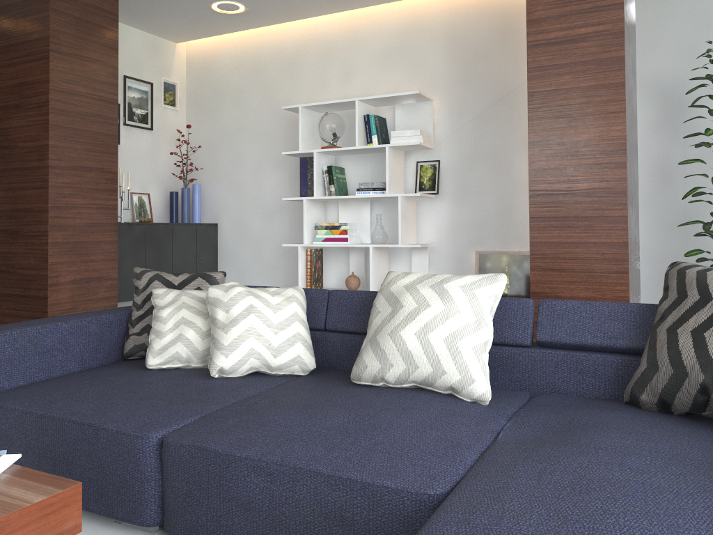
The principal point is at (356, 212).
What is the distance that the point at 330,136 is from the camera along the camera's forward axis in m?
4.66

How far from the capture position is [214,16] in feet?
16.0

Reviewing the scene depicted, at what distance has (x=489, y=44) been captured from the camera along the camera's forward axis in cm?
439

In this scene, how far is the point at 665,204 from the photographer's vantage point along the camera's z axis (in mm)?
3742

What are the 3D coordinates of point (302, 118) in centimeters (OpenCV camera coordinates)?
(-42, -72, 475)

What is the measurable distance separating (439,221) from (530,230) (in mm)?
1467

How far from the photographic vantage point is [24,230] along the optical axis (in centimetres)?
403

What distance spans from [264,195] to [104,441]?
11.7 ft

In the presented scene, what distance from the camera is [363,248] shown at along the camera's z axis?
15.7 feet

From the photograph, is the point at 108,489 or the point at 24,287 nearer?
the point at 108,489

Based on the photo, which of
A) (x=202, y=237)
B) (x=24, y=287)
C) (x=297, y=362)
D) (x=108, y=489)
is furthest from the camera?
(x=202, y=237)

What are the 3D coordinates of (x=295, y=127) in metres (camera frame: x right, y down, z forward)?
(-0.51, -0.71, 5.12)

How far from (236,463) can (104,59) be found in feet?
11.8

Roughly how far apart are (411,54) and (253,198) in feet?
5.95

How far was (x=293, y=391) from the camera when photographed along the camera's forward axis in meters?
2.07

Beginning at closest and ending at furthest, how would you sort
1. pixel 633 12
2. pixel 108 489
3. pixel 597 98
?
1. pixel 108 489
2. pixel 597 98
3. pixel 633 12

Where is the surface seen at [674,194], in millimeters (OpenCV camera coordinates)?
(1922, -108, 3719)

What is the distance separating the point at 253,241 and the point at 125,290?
3.83ft

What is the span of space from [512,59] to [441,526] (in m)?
3.70

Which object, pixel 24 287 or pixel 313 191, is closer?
pixel 24 287

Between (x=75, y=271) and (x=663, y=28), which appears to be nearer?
(x=663, y=28)

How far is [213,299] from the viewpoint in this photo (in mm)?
2378

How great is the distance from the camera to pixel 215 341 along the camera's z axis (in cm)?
227
